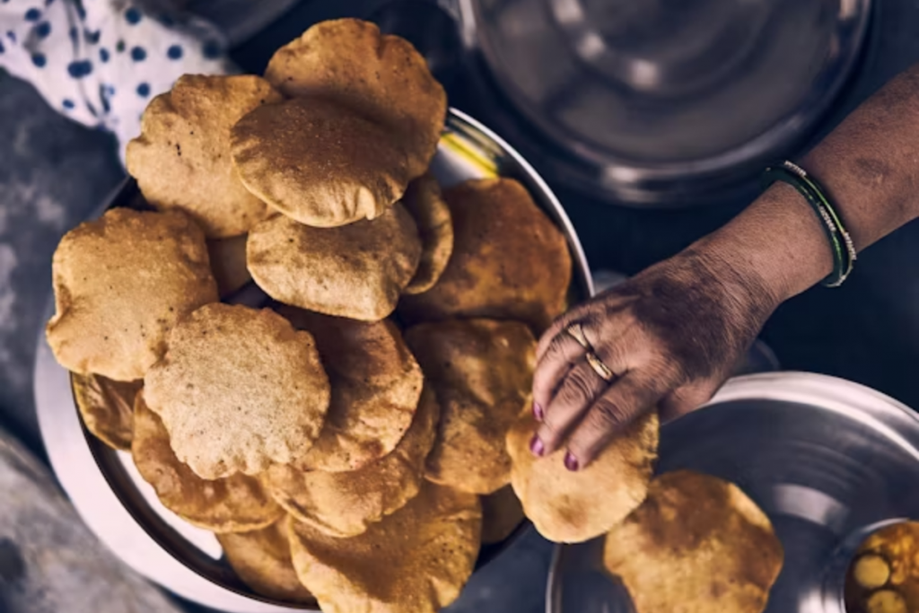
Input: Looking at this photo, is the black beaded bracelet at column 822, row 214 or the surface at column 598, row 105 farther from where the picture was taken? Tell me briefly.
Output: Farther: the surface at column 598, row 105
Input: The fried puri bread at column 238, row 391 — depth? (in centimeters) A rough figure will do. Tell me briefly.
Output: Approximately 72 centimeters.
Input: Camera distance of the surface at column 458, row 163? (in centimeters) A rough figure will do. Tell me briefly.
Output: Somewhere near 81 centimeters.
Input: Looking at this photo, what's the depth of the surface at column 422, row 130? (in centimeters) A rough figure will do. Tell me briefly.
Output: I'd say 76 centimeters.
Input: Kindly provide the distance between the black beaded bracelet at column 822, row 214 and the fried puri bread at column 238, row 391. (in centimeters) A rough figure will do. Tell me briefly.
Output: ~36 centimeters
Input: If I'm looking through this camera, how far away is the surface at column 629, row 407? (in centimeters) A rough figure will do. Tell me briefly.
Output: Somewhere near 71 centimeters.
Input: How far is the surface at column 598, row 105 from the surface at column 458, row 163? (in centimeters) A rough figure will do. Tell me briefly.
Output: 13 centimeters or so.
